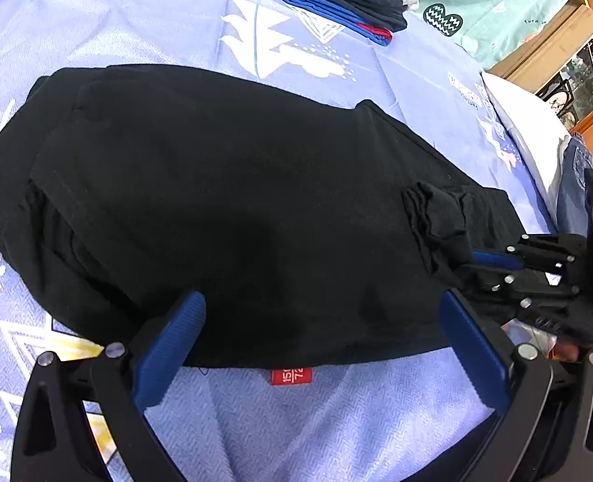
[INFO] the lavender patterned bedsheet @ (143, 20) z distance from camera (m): 0.191
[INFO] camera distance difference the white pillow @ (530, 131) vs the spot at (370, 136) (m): 0.312
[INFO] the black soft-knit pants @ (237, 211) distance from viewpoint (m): 0.141
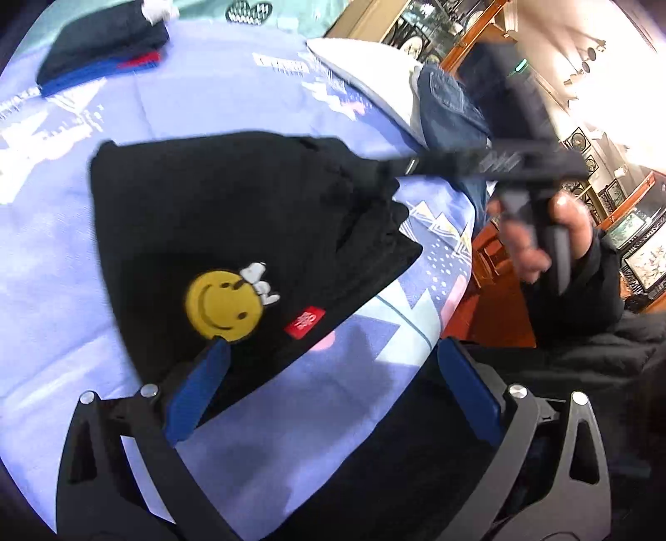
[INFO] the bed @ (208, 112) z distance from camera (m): 0.258
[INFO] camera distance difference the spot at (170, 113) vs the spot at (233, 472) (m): 0.132
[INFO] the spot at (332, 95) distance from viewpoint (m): 0.502
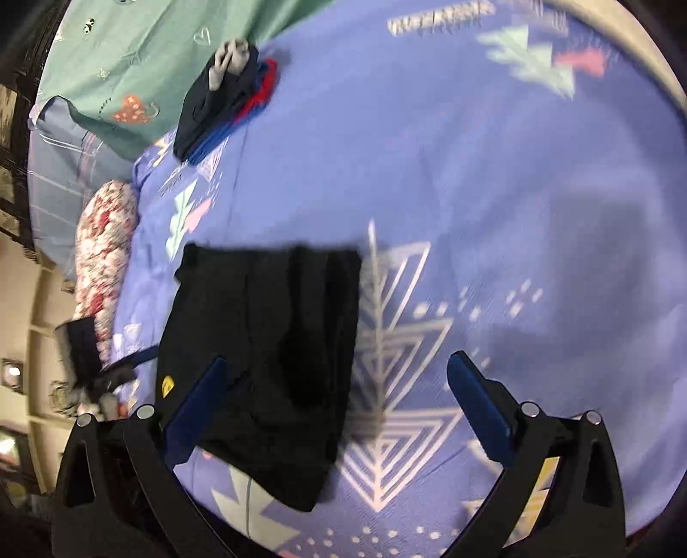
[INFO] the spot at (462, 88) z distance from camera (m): 0.211
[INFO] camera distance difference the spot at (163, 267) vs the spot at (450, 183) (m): 0.282
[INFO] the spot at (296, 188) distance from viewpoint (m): 0.296
